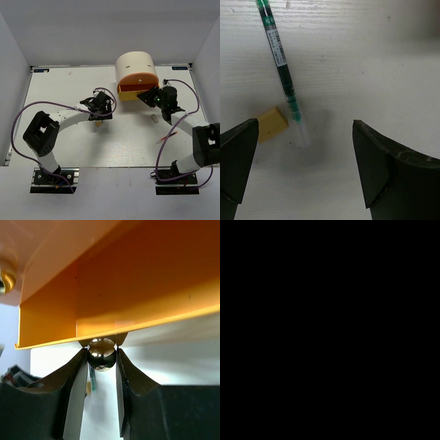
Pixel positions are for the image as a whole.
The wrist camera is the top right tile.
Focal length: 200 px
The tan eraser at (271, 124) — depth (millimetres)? 179 millimeters.
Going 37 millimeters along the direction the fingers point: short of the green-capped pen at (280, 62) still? Yes.
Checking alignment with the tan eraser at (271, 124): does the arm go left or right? Left.
